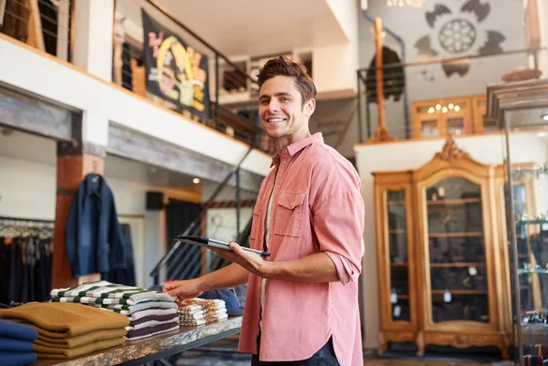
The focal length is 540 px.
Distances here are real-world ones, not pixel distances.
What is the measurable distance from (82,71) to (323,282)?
3469 mm

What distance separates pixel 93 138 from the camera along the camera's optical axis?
4363 mm

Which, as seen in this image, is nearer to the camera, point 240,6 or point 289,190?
point 289,190

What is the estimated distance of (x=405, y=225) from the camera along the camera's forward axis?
6.54 meters

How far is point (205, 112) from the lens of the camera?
20.6 feet

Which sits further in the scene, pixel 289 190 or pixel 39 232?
pixel 39 232

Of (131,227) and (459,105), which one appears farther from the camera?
(131,227)

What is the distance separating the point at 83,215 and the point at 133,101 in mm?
1256

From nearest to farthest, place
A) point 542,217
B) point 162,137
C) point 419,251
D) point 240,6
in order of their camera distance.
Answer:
1. point 542,217
2. point 162,137
3. point 419,251
4. point 240,6

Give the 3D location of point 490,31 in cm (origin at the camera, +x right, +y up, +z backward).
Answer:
(353, 247, -881)

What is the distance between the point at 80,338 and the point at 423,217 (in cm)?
551

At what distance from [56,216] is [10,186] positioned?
2.76 m

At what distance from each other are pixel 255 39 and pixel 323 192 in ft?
26.3

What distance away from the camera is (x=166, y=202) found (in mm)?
9894

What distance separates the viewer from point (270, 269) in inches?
51.7

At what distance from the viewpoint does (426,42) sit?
30.0ft

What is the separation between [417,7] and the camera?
362 inches

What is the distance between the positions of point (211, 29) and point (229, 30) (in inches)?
11.8

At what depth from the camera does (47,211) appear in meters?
7.12

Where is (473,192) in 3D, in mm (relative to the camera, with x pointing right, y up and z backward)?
(2340, -115, -6331)

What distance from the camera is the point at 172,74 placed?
5640mm

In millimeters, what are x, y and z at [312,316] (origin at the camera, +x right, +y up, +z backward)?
(97, -337, -1362)

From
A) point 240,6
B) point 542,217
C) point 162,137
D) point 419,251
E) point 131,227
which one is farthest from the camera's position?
point 131,227
